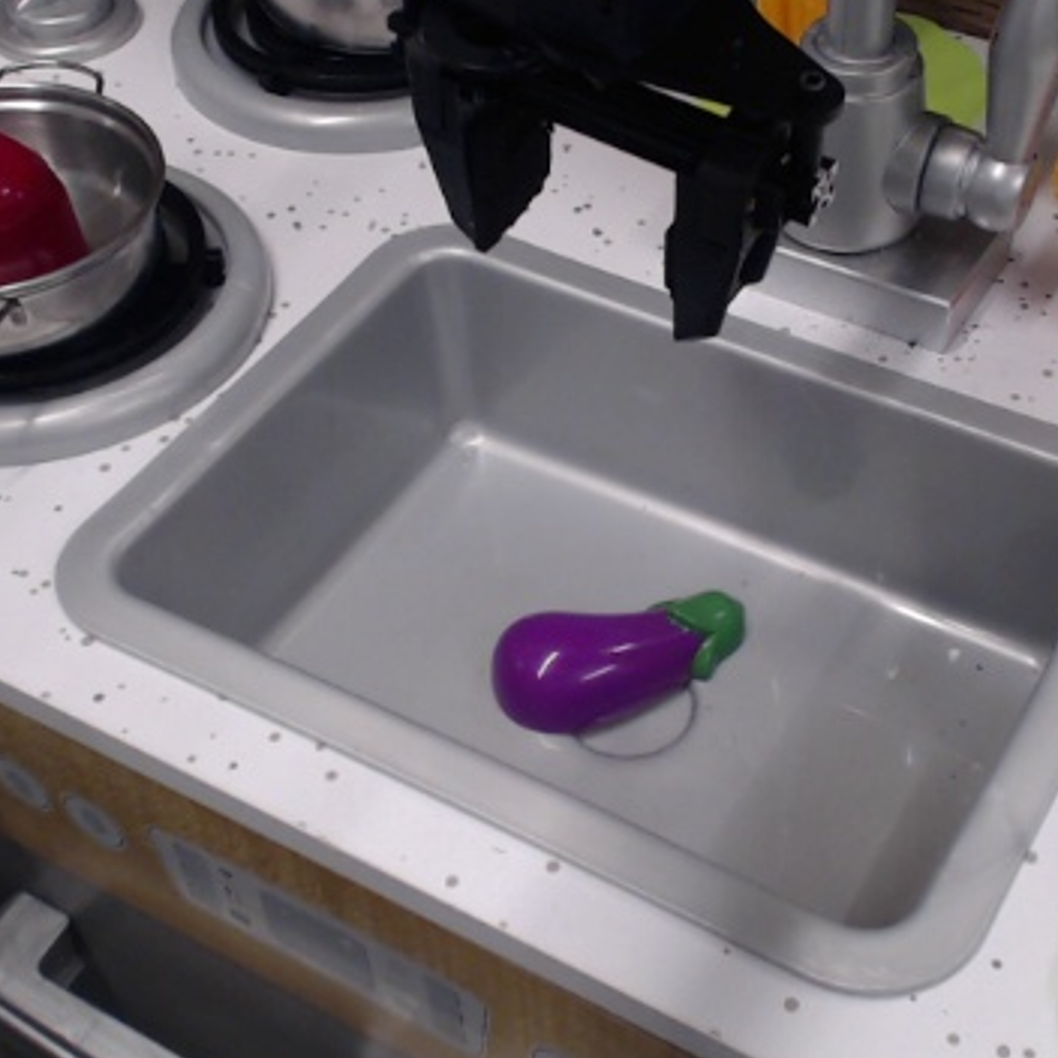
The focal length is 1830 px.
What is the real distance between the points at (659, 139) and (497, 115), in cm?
4.8
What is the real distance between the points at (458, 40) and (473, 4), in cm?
1.4
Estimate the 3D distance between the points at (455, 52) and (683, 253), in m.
0.061
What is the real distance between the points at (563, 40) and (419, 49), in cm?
3.7
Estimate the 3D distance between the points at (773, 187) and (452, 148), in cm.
7.2
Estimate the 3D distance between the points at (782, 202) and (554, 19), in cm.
5.5
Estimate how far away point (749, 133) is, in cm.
34.3
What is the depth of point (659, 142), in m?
0.358
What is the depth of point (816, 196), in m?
0.348
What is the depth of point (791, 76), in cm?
33.7
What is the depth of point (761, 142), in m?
0.342
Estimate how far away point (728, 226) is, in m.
0.349
